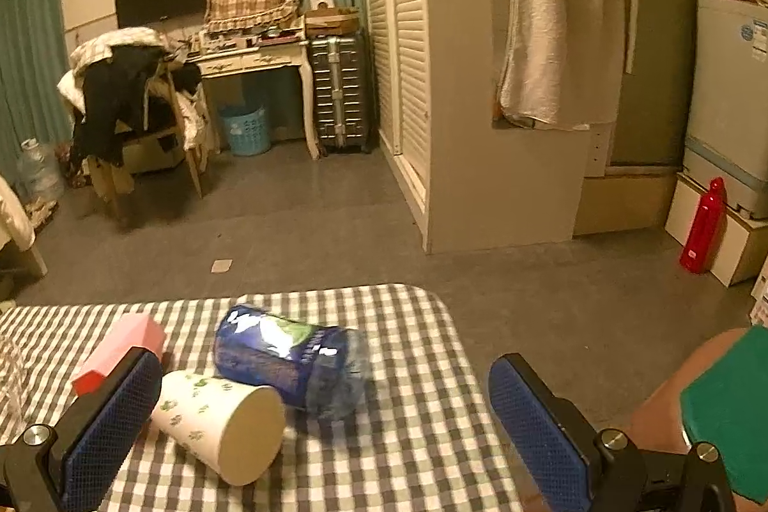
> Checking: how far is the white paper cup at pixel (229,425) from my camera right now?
The white paper cup at pixel (229,425) is at a depth of 209 mm.
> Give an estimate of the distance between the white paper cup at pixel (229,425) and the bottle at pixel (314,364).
The Euclidean distance from the white paper cup at pixel (229,425) to the bottle at pixel (314,364) measures 70 mm.
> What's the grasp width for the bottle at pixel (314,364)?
Edge to edge, the bottle at pixel (314,364) spans 55 mm.
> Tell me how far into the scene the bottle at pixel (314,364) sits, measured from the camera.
The bottle at pixel (314,364) lies at roughly 252 mm from the camera.
